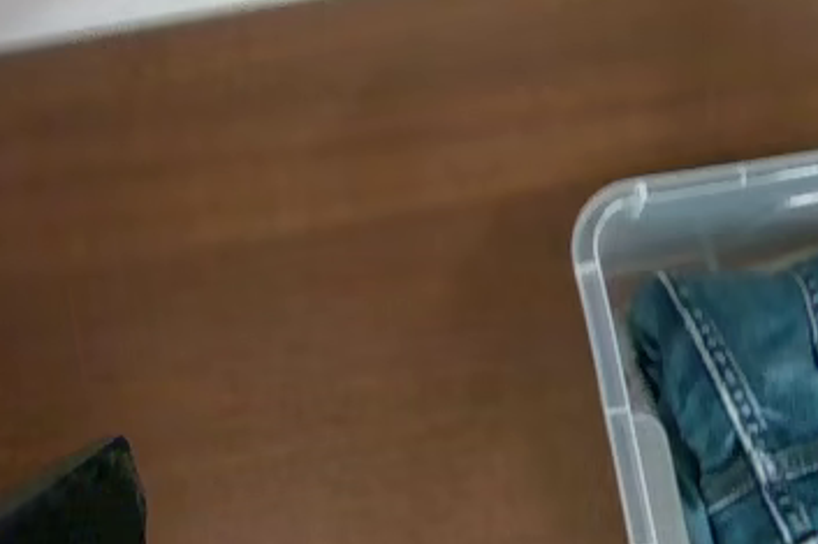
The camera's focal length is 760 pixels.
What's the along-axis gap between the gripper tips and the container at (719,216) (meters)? 0.241
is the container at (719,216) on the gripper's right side yes
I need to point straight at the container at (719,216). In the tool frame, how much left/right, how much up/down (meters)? right by 0.097, down by 0.085
